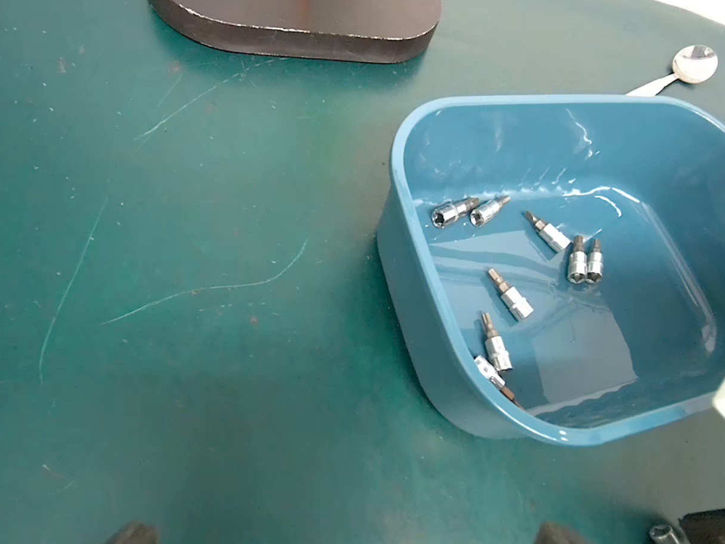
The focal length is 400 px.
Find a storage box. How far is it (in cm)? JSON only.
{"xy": [401, 158], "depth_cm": 17.8}
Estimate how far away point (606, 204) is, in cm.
28.8
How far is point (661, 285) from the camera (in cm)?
27.0
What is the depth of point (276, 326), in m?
0.205
